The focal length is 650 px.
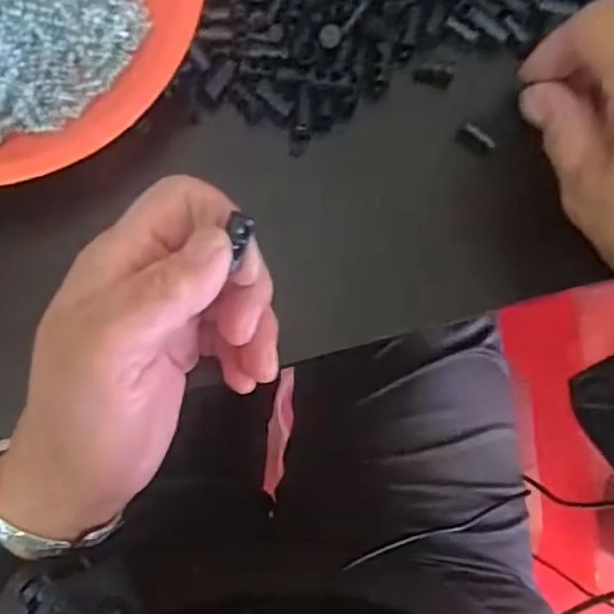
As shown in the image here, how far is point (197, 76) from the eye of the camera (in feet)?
0.99

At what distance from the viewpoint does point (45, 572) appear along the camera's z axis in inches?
7.94

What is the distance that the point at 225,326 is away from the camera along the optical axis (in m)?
0.24

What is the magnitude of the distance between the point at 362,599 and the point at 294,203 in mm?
246

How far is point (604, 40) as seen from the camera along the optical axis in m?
0.28

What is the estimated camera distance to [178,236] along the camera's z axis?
224mm

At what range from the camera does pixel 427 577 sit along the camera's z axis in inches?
14.68

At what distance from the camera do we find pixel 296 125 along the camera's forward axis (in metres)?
0.31

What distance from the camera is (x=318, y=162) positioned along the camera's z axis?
426mm

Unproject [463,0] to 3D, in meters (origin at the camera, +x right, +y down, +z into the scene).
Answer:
(0.063, -0.129, 0.330)

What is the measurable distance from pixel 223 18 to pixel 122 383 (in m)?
0.18

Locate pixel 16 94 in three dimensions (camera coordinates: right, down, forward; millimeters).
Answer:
(-124, -85, 276)

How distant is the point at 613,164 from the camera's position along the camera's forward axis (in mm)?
267

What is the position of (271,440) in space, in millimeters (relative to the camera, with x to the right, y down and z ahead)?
(-36, 121, 555)
